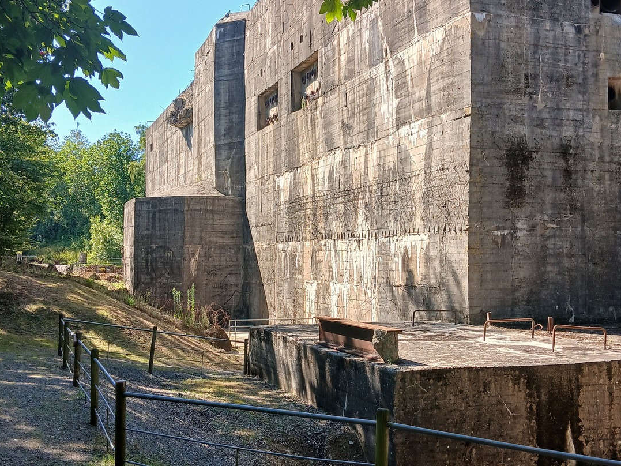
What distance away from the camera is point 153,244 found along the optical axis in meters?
23.0

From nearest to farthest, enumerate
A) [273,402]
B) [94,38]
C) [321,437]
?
[94,38] → [321,437] → [273,402]

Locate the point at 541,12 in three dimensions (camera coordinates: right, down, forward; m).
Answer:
(4.50, -4.29, 11.96)

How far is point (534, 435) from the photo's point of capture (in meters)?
7.65

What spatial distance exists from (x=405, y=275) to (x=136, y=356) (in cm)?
608

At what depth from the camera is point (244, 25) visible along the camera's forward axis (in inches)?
979

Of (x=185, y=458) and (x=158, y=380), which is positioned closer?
(x=185, y=458)

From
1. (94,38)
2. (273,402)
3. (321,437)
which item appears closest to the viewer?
(94,38)

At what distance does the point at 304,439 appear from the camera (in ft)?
27.7

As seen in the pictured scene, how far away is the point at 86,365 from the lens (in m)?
10.3

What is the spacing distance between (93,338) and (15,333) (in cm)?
156

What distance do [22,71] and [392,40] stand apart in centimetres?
1087

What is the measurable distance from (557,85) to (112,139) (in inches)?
1949

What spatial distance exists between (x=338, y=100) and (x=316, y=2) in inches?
129

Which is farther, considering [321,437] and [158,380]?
[158,380]

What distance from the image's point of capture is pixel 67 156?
195 feet

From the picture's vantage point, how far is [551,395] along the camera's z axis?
769 centimetres

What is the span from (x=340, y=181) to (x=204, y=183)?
1077 cm

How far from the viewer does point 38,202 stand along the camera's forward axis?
15426 millimetres

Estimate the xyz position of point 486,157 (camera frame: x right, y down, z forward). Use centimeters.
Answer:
(332, -143, 1162)

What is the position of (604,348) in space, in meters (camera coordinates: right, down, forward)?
(4.26, 1.68, 8.91)

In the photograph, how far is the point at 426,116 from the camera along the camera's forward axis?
500 inches

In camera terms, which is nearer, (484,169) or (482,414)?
(482,414)
